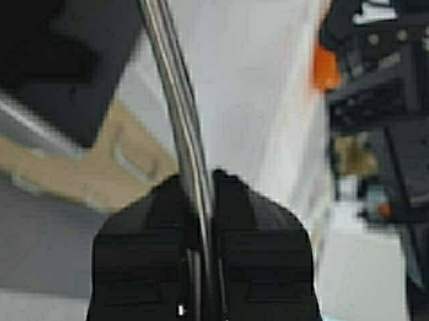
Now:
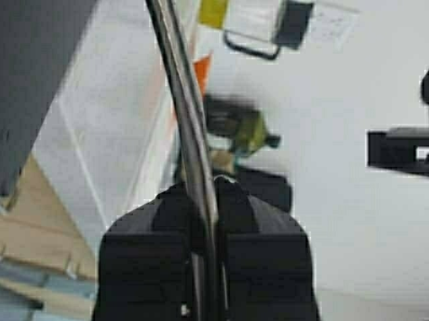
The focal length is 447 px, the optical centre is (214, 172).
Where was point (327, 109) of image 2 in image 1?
out of view
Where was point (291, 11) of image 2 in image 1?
out of view
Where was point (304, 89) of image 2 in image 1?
out of view
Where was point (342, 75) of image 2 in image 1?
out of view
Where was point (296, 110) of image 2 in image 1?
out of view
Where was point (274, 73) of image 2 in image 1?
out of view
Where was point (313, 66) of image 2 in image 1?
out of view
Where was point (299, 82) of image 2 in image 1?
out of view
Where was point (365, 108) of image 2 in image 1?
out of view
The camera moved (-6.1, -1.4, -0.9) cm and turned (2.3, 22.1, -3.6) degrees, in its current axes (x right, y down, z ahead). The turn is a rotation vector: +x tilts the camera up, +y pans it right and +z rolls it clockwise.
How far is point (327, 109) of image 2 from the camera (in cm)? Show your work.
In image 1: out of view, so can't triangulate
Depth by eye: about 124.1 cm
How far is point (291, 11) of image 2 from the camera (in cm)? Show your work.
In image 1: out of view, so can't triangulate
Depth by eye: about 76.2 cm
